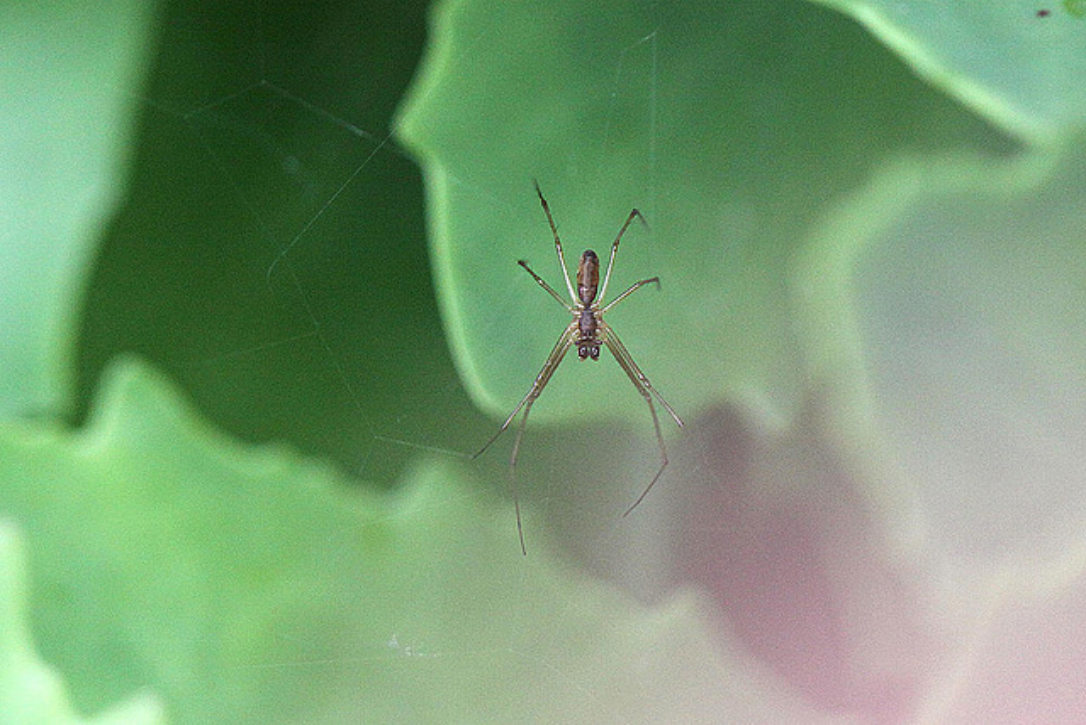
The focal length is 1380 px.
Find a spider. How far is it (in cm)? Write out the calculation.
Location: (587, 347)
Endpoints: (526, 554), (632, 211)
Apparent size = √((632 - 526)² + (554 - 211)²) = 359 px
True size ≈ 2.5 cm
Distance from the camera = focal length × true size / apparent size = 1380 × 2.5 / 359 = 9.6 cm
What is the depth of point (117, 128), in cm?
9.4
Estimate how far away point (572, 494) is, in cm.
10.6
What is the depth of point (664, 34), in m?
0.099
